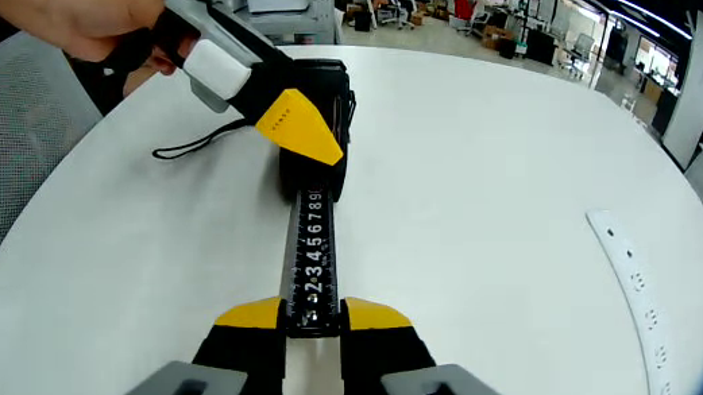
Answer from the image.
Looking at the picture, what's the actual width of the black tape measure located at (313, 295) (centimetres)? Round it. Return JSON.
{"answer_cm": 2}

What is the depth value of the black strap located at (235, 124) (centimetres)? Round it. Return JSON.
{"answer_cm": 28}

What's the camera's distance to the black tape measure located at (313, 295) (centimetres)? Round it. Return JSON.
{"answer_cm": 12}

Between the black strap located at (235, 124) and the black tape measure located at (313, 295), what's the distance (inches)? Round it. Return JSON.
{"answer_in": 8}

